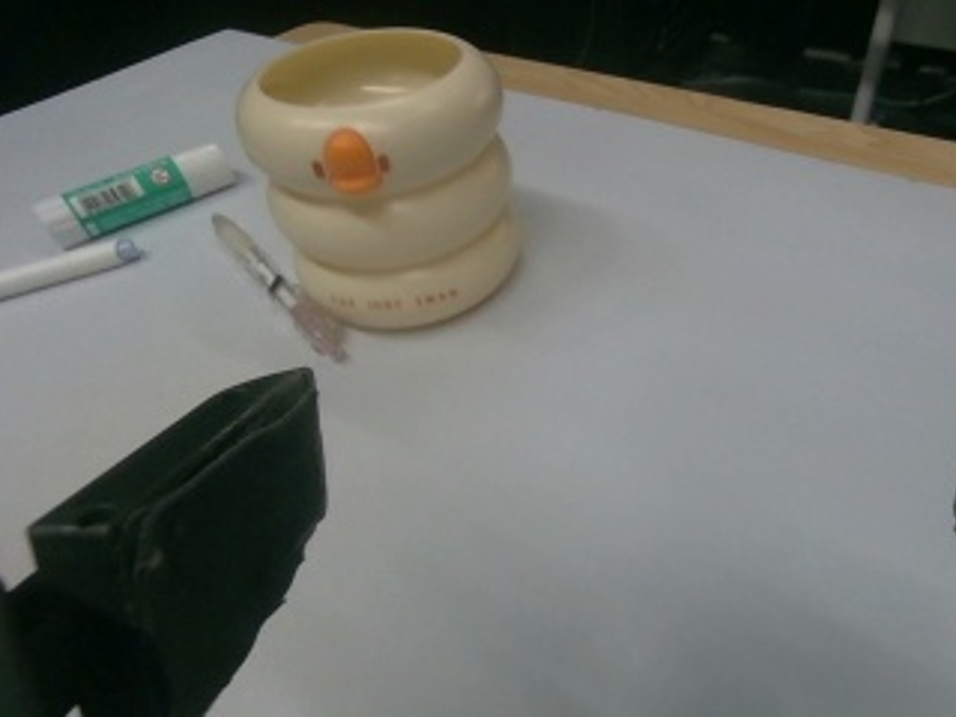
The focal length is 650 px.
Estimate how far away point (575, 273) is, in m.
0.312
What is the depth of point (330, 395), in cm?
26.5
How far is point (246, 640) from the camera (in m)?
0.070
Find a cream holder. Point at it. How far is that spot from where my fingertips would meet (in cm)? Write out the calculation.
Where the fingertips would meet: pixel (623, 408), depth ≈ 11.2 cm
Cream holder: pixel (368, 234), depth ≈ 24.7 cm
Ahead = object depth - fingertip depth = 24.7 - 11.2 = 13.5 cm
Right of the fingertips ≈ -8.6 cm
Down from the fingertips ≈ -5.6 cm
Straight-line distance = √(ahead² + right² + down²) = √(13.5² + (-8.6)² + (-5.6)²) = 17.0 cm
